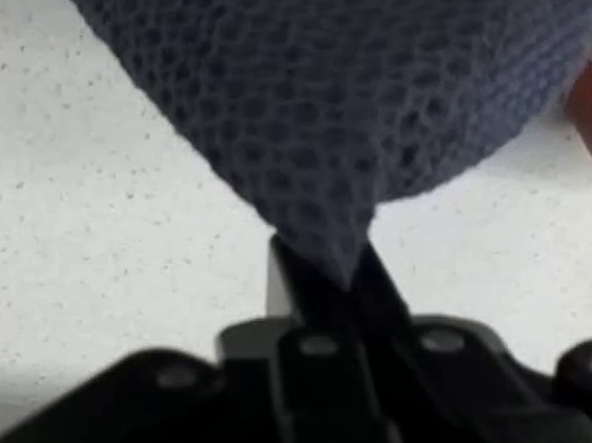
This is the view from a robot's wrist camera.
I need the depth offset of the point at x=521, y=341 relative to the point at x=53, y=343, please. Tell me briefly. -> It's 0.077 metres deeper.
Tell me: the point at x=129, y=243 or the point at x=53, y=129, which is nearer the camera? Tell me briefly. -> The point at x=53, y=129 is closer to the camera.
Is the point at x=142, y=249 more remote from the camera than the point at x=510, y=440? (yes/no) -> Yes.
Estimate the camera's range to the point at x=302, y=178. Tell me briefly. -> Maybe 0.150 metres.
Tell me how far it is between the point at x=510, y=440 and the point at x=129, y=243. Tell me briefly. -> Roughly 0.344 metres in a straight line.
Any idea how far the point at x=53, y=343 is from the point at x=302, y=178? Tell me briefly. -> I'd say 0.354 metres.
